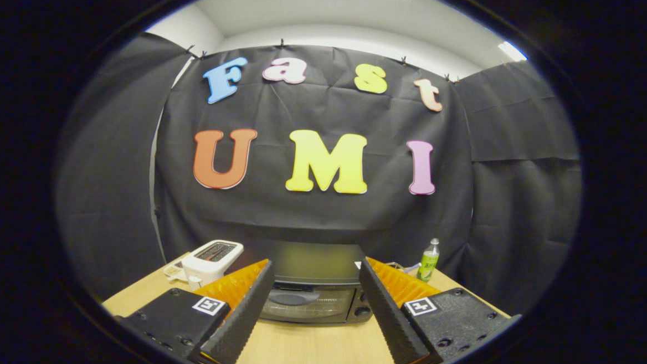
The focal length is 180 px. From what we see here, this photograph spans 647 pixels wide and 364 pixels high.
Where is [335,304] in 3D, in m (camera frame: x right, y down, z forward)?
(0.024, 0.249, 0.255)

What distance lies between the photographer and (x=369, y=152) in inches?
33.16

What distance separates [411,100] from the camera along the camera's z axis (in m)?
0.899

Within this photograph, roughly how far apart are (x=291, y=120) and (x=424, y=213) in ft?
2.787

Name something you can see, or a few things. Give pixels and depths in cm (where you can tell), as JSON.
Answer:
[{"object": "wooden table", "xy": [303, 348]}, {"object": "white pop-up toaster", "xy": [211, 261]}, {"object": "black toaster oven", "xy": [315, 286], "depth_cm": 25.5}, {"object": "green bottle", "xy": [429, 260], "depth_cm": 45.8}]

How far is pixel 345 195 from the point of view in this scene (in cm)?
78.7

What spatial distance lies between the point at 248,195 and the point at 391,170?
67.1cm

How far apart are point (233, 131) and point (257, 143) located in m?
0.149

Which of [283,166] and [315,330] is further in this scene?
[283,166]

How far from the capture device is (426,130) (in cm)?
87.5

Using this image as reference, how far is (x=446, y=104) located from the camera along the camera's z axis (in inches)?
35.51

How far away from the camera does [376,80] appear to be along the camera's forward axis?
0.895m

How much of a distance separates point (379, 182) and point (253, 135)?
2.101 feet

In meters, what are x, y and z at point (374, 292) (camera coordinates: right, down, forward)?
(0.034, 0.080, 0.093)

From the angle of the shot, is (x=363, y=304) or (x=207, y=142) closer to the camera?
(x=363, y=304)

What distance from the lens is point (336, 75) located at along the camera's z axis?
87.9 cm

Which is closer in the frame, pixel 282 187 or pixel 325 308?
pixel 325 308

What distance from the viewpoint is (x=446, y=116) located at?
0.883 m
